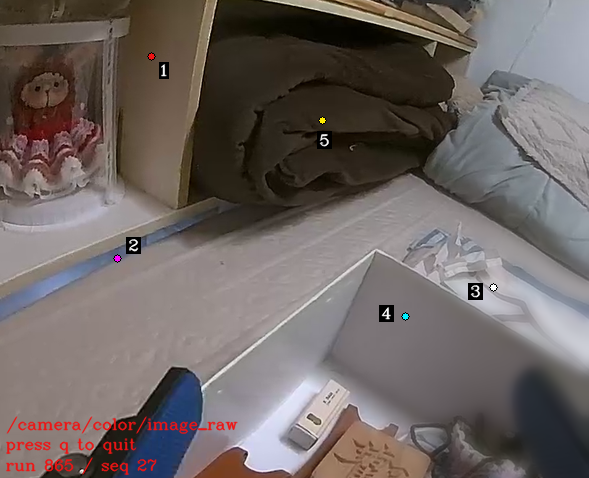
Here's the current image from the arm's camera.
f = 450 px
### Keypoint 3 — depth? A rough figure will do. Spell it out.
Fifty-seven centimetres.

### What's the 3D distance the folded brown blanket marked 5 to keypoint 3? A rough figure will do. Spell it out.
Thirty-two centimetres.

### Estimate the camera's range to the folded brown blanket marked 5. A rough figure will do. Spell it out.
Fifty centimetres.

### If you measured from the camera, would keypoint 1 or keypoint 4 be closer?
Keypoint 4.

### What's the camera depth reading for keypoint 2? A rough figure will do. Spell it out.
Forty-five centimetres.

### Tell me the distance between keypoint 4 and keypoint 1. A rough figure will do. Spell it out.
Thirty-eight centimetres.

